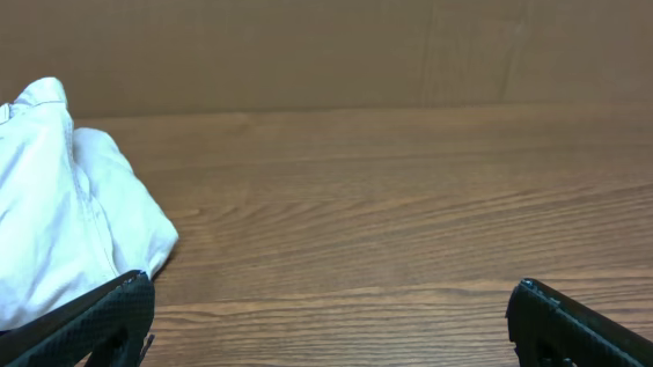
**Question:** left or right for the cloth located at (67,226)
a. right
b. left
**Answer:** b. left

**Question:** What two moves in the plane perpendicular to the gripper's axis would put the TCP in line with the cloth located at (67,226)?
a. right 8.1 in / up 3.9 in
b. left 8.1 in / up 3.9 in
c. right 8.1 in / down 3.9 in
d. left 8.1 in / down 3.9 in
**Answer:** d. left 8.1 in / down 3.9 in

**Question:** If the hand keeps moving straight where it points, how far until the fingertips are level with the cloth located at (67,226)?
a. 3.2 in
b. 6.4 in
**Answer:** b. 6.4 in

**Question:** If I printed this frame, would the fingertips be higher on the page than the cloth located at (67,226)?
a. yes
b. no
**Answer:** b. no

